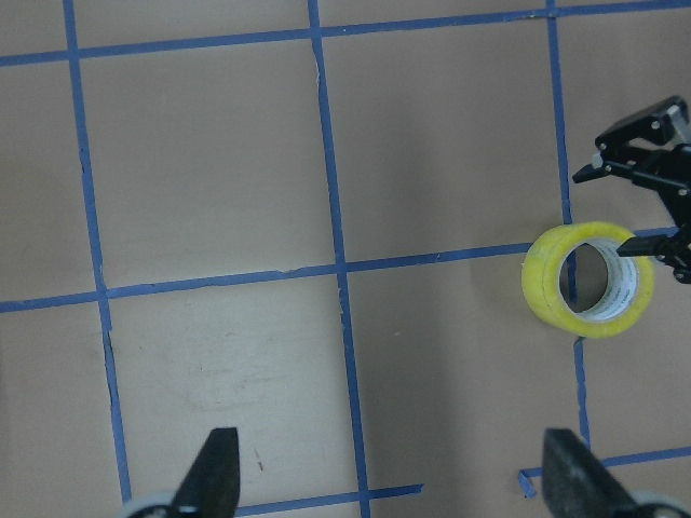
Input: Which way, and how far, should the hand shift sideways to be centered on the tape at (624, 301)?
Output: Right by 254 millimetres
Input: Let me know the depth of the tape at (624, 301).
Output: 488 millimetres
